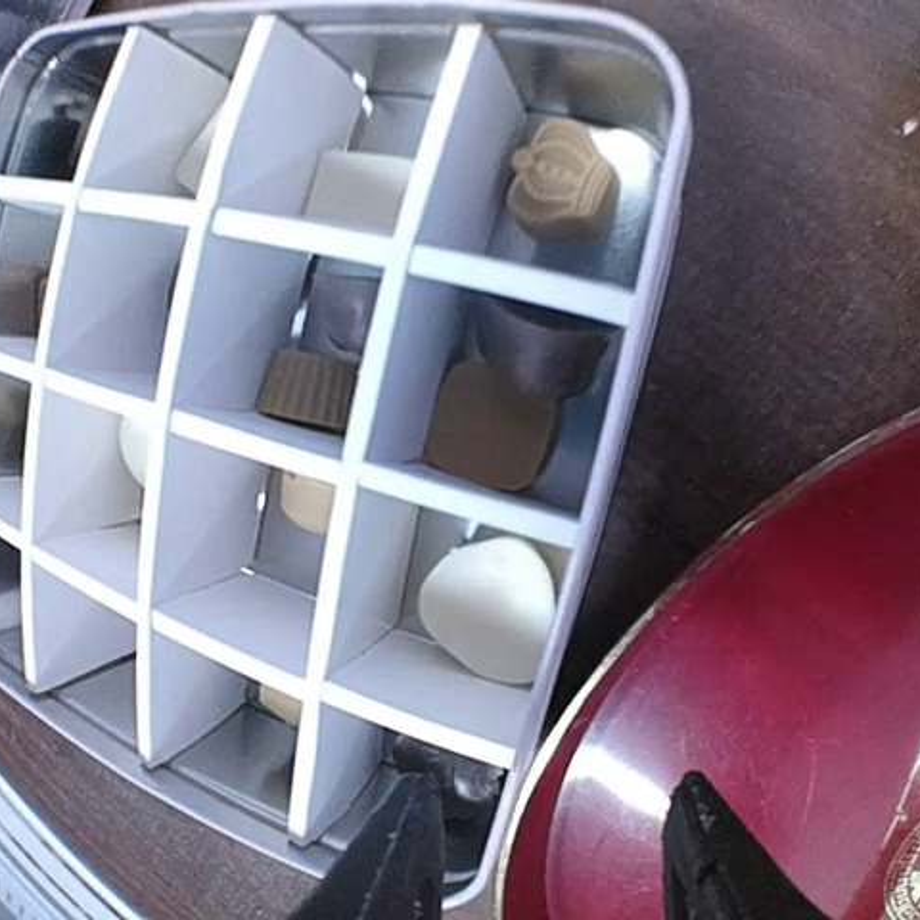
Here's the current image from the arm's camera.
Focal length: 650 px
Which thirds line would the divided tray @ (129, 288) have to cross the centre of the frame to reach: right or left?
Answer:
Right.
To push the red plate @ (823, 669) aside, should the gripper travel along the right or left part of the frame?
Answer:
Right.
